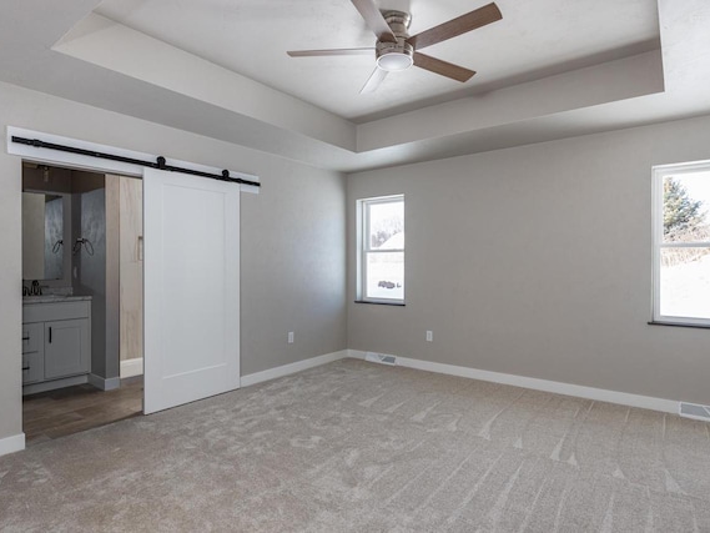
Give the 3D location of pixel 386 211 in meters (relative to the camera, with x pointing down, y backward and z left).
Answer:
(-0.74, -5.67, -0.43)

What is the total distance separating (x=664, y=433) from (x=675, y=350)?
819 millimetres

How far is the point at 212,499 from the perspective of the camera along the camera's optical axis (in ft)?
7.74

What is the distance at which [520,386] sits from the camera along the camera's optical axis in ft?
14.3

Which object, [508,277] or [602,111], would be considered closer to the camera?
[602,111]

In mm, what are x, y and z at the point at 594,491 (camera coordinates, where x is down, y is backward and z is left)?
(1279, -2354, -1365)

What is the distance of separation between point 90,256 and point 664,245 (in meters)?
5.84

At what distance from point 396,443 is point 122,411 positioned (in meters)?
2.52

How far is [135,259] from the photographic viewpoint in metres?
5.21

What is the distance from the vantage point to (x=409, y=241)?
17.3 feet

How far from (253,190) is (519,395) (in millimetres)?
3442

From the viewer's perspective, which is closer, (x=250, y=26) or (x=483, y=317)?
(x=250, y=26)

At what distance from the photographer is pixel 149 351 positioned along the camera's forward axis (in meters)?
3.71

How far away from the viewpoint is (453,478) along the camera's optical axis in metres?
2.53

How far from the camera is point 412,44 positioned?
251 cm

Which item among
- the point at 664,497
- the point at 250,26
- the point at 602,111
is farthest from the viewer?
the point at 602,111

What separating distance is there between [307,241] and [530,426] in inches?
126

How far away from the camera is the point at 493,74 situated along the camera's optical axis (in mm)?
3422

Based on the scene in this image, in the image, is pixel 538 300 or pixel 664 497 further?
pixel 538 300

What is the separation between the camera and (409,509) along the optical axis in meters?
2.22

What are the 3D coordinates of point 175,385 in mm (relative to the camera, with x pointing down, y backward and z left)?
(1069, -3897, 1614)

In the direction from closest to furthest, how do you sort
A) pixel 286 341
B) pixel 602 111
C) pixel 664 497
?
pixel 664 497
pixel 602 111
pixel 286 341

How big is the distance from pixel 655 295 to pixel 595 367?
2.79 ft
